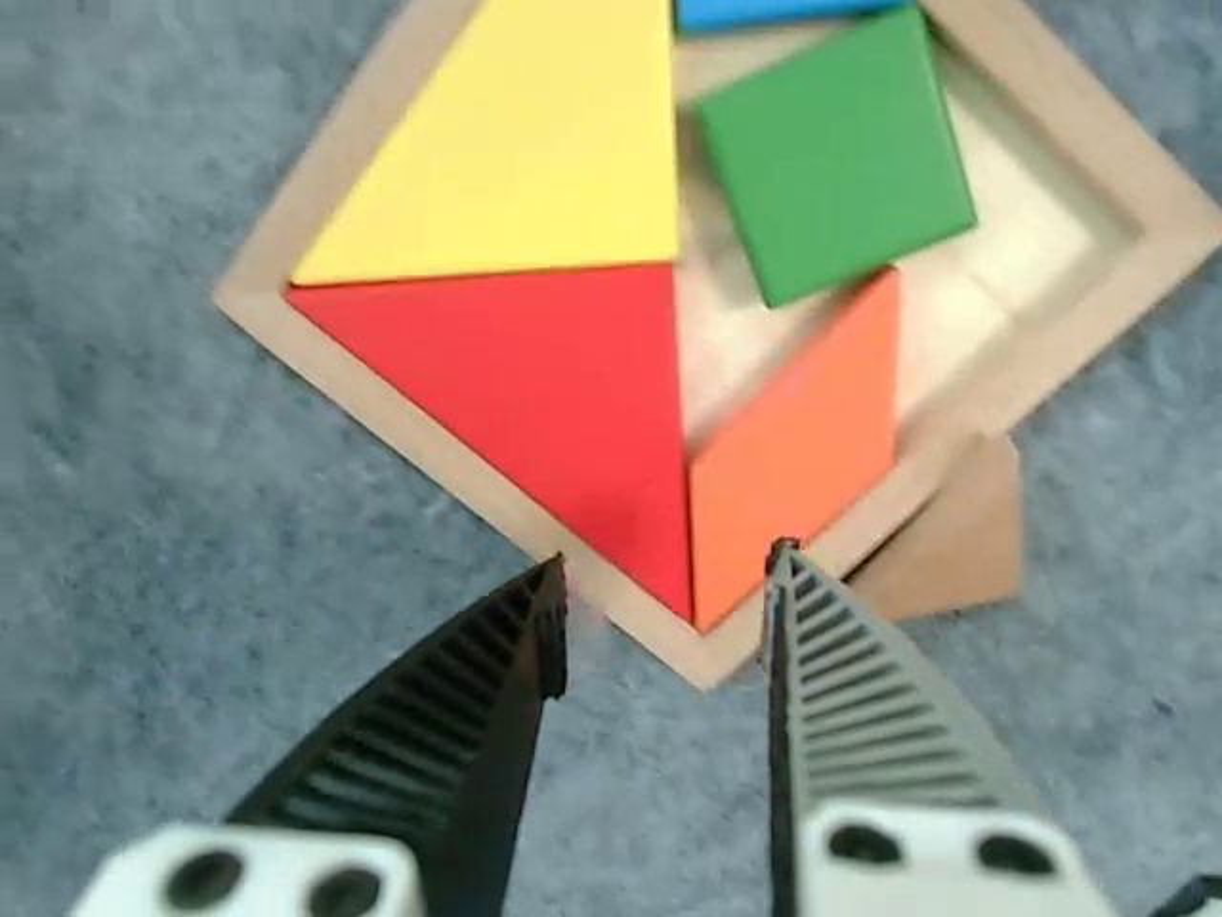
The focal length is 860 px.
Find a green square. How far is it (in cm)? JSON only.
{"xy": [833, 151], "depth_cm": 13.5}
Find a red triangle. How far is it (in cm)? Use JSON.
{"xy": [548, 371], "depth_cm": 15.2}
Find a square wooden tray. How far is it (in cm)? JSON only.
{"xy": [1096, 224], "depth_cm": 13.9}
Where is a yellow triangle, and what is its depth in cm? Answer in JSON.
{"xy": [527, 161], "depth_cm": 14.1}
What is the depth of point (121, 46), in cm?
15.3
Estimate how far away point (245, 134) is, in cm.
15.5
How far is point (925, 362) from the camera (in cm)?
15.2
